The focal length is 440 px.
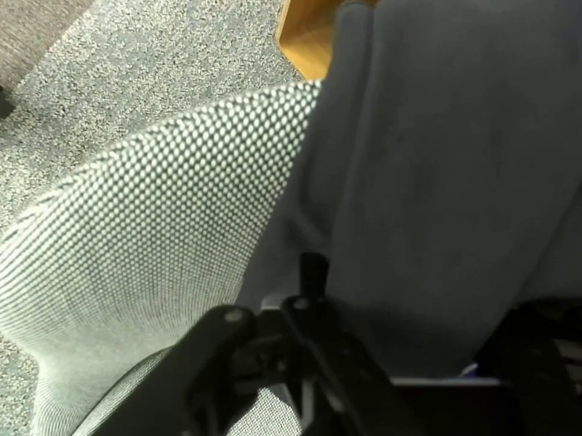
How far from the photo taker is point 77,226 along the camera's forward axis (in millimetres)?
146

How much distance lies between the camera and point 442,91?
0.108m

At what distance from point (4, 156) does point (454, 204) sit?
2.992 feet

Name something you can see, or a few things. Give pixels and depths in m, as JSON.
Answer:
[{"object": "grey woven-fabric chair", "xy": [151, 230], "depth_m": 0.151}]

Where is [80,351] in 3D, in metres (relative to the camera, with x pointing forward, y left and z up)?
(0.263, 0.123, -0.078)

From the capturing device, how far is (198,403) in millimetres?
89

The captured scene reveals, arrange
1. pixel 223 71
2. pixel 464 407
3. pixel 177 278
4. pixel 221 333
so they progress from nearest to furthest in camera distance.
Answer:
pixel 464 407
pixel 221 333
pixel 177 278
pixel 223 71

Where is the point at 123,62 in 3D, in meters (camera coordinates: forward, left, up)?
(0.867, 0.322, 0.301)

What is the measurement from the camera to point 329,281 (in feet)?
0.422

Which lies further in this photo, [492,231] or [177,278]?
[177,278]

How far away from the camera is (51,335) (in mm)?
210

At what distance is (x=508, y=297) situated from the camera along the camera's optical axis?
0.113 m

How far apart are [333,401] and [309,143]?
0.069 meters

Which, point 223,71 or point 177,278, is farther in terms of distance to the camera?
point 223,71

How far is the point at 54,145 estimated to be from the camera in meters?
0.837

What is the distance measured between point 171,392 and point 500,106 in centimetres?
9.8

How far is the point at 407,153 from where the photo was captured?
113mm

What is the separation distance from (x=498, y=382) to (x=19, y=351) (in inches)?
36.08
